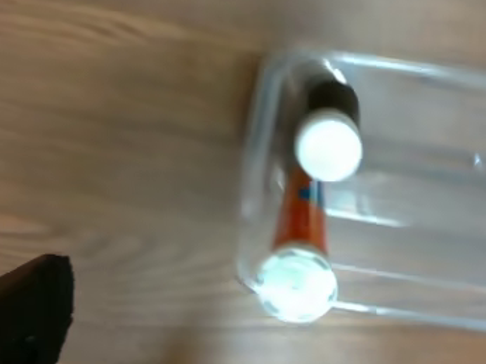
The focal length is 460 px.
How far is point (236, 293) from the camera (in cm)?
34.8
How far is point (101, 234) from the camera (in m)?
0.337
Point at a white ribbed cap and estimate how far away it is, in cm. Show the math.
Pixel: (329, 139)
Edges: (328, 108), (328, 180)
Size in pixels = 180 - 108 = 72 px
Actual size ≈ 3.2 cm
Distance = focal length · actual size / size in pixels = 460 · 3.2 / 72 = 20.4 cm
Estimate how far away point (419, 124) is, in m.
0.320
